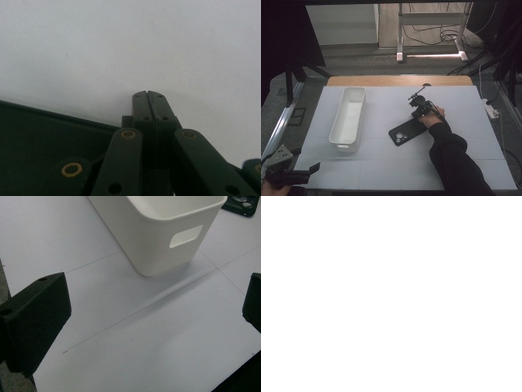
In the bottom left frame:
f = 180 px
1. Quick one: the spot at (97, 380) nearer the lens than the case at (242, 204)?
Yes.
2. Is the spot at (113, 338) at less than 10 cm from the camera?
No.
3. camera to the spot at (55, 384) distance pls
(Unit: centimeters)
Looks like 16.7 cm.
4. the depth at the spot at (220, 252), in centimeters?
25.5 cm, roughly.
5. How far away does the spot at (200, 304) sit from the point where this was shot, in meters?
Close to 0.211 m.
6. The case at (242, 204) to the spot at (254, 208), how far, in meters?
Around 0.024 m.
